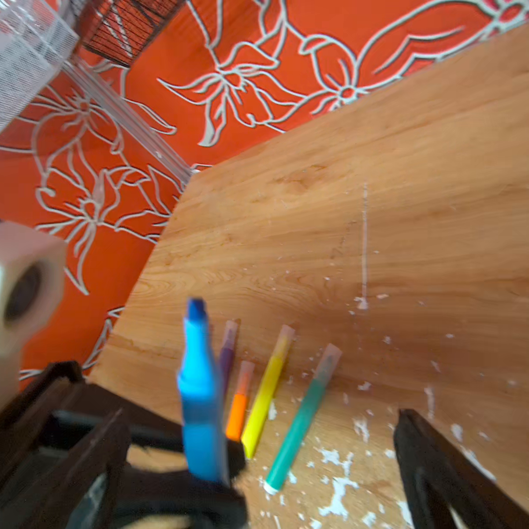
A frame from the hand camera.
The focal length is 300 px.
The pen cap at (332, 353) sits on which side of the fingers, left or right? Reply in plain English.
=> Going by the photo, right.
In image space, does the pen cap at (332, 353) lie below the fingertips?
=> No.
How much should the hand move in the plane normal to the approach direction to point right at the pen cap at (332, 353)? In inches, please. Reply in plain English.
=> The sideways and vertical offset from the gripper's axis to the pen cap at (332, 353) is 2.6 inches to the right and 4.9 inches down.
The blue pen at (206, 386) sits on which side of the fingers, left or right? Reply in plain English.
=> Going by the photo, left.
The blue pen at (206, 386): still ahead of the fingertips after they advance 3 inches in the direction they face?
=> No.
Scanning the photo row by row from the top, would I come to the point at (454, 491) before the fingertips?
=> No.
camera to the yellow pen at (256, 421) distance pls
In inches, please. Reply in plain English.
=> Around 12.1 inches.
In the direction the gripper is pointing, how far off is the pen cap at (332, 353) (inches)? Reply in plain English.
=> Still 6.5 inches.
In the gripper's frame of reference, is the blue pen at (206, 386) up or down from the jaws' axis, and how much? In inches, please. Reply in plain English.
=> In gripper coordinates, the vertical correction needed to align with the blue pen at (206, 386) is 1.1 inches down.
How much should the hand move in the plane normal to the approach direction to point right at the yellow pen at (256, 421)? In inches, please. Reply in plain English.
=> Shift 0.4 inches to the left and 7.6 inches down.
